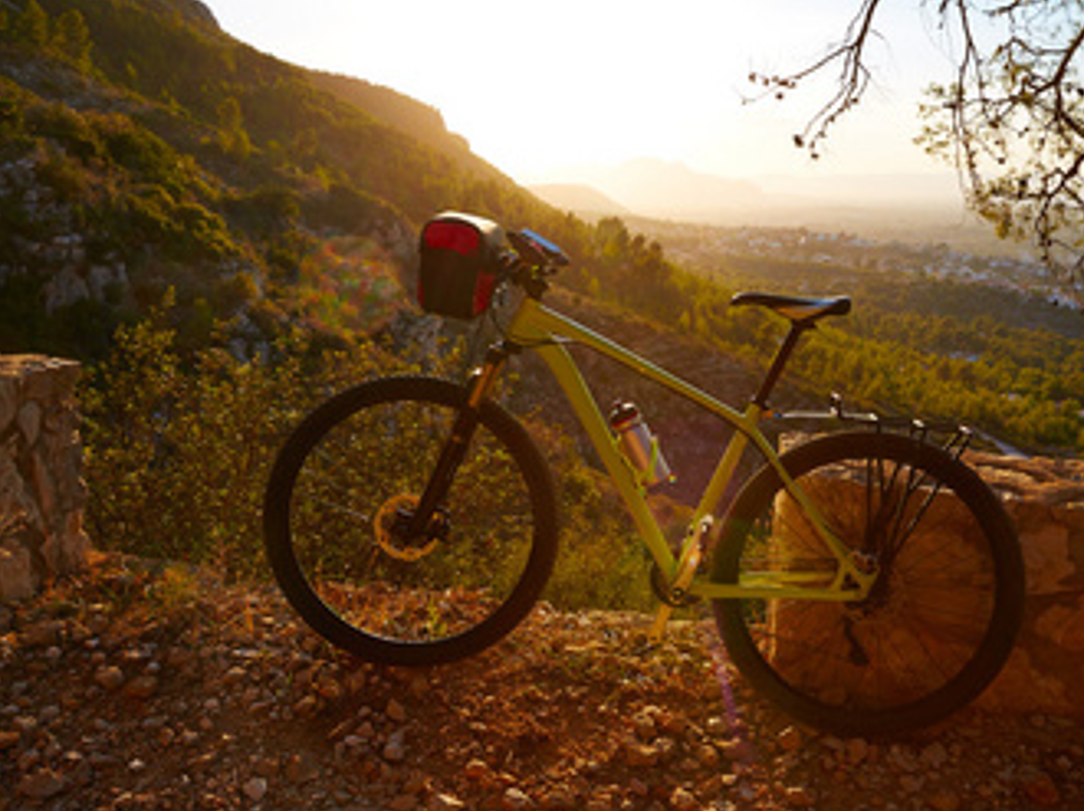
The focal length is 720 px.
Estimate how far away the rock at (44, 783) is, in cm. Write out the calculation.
Opposite edges: (18, 792), (64, 778)
Real size: about 14.9 cm
Size in the image = sqrt((64 - 18)^2 + (792 - 778)^2) = 48 px
Distance = focal length * real size / size in the image = 720 * 14.9 / 48 = 223.5 cm
